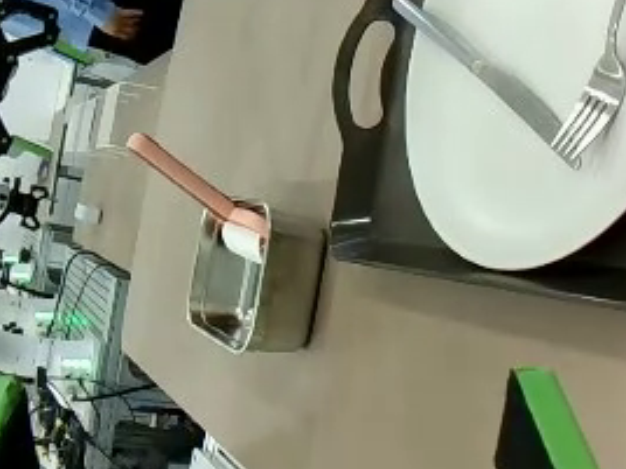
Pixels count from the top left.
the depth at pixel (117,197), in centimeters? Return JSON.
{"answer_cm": 244.3}
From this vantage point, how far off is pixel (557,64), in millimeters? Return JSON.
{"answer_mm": 445}
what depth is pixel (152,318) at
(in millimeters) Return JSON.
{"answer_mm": 1145}
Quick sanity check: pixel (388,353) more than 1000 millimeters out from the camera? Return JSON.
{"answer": false}
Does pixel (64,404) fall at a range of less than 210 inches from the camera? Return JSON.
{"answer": true}
